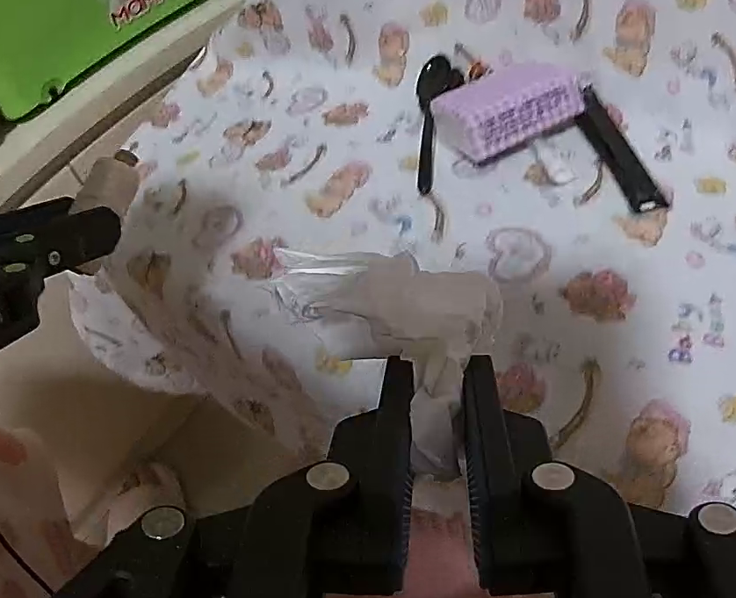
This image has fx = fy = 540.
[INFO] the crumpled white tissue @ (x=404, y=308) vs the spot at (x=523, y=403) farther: spot at (x=523, y=403)
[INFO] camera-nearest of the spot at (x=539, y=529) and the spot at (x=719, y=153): spot at (x=539, y=529)
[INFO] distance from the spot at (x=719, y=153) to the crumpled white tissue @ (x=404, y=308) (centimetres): 24
